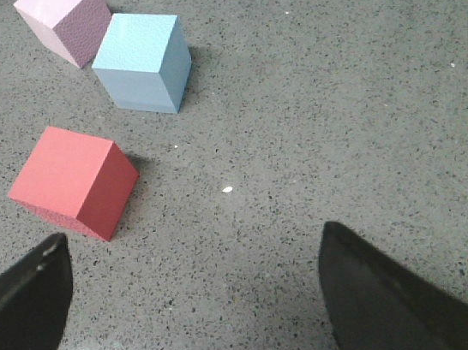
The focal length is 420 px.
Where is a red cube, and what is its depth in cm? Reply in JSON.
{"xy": [75, 180], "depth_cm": 30.0}
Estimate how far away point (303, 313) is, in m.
0.284
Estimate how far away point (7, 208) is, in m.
0.372
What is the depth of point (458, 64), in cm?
34.9
